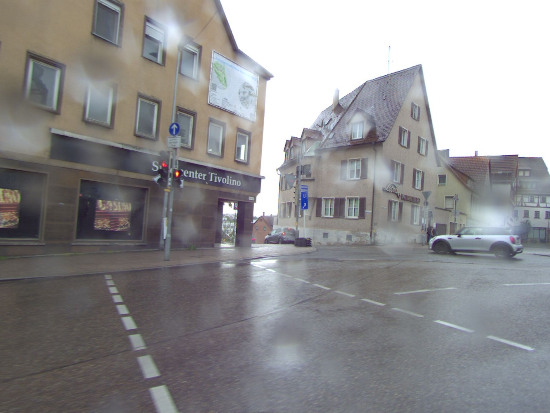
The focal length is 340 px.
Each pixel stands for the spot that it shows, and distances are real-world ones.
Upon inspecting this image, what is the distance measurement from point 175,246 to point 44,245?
4.93 metres

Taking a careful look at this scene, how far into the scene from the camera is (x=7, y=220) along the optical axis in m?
9.92

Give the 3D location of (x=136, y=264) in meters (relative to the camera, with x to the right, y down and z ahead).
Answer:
(-3.80, 1.53, 9.13)

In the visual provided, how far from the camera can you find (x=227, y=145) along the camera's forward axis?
16425 mm

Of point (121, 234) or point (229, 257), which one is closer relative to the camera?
point (229, 257)

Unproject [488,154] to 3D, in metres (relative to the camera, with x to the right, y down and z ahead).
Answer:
(36.57, -8.63, 59.62)

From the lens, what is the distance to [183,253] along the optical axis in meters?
11.8

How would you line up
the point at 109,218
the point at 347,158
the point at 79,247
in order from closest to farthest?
the point at 79,247
the point at 109,218
the point at 347,158

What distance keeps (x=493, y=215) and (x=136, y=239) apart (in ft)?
186

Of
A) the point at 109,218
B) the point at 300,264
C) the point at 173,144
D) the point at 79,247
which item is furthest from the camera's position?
the point at 300,264

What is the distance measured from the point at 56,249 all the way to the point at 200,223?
5941 millimetres

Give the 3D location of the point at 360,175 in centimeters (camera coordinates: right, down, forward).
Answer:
(708, -253, 2855)

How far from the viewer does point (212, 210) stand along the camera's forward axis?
52.0ft

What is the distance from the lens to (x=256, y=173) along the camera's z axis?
17.8 metres

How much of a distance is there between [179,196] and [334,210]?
60.3ft

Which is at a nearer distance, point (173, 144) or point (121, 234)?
point (173, 144)

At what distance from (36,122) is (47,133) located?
1.40 ft

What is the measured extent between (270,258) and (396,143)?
2219 cm

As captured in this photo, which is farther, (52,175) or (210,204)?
(210,204)

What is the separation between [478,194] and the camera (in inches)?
1869

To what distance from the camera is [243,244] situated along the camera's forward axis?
695 inches

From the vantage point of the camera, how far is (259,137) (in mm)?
18152

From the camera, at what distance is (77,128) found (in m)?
11.2
